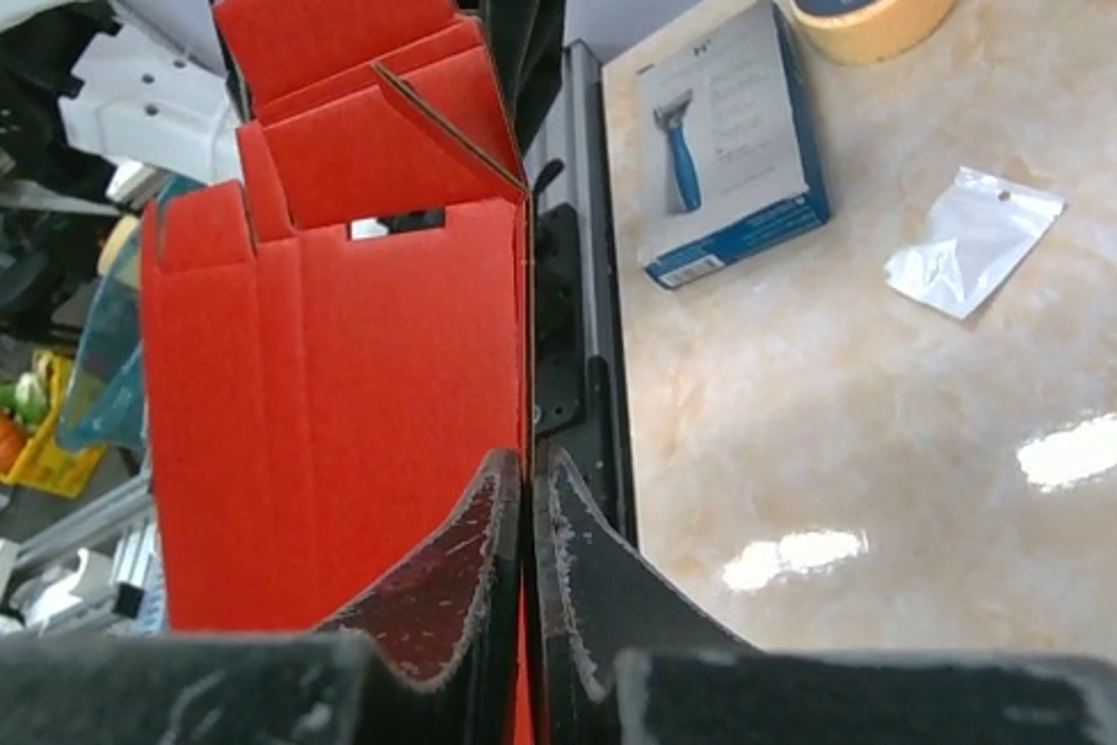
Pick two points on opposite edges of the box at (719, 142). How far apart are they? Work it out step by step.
Physical span ≈ 11.5 cm
Edges: (642, 159), (812, 123)
Span in pixels = √((812 − 642)² + (159 − 123)²) = 174 px
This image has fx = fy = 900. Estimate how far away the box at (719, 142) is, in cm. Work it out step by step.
Distance = focal length × physical span / span in pixels = 900 × 11.5 / 174 = 59.5 cm
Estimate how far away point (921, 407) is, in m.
0.428
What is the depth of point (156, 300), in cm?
20.8
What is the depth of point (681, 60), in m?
0.638
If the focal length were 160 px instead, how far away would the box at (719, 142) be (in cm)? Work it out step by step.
Distance = focal length × physical span / span in pixels = 160 × 11.5 / 174 = 10.6 cm
